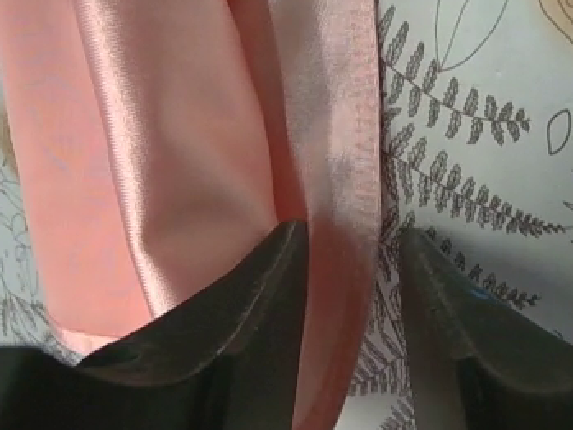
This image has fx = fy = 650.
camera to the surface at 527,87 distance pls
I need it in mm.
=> Approx. 120 millimetres.
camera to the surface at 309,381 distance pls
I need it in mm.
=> Approx. 174 millimetres.
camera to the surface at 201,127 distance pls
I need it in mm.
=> Approx. 145 millimetres.
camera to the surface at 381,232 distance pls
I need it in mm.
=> Approx. 157 millimetres.
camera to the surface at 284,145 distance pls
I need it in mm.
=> Approx. 161 millimetres.
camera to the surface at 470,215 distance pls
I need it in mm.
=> Approx. 139 millimetres.
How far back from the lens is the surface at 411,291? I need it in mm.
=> Approx. 101 millimetres.
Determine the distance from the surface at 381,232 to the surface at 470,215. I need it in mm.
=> Approx. 25 millimetres.
